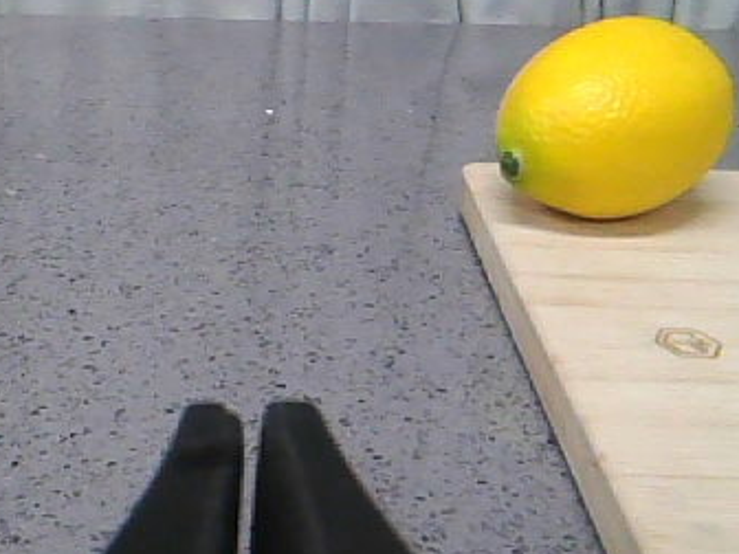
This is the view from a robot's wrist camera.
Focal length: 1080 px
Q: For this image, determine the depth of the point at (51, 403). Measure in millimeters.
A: 297 millimeters
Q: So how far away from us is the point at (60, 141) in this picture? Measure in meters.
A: 0.482 meters
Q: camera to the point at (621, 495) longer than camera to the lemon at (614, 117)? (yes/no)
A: no
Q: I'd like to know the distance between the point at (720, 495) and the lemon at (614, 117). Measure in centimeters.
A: 14.0 centimeters
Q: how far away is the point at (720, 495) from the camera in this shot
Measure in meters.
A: 0.255 meters
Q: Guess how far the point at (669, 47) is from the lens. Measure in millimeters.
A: 368 millimeters
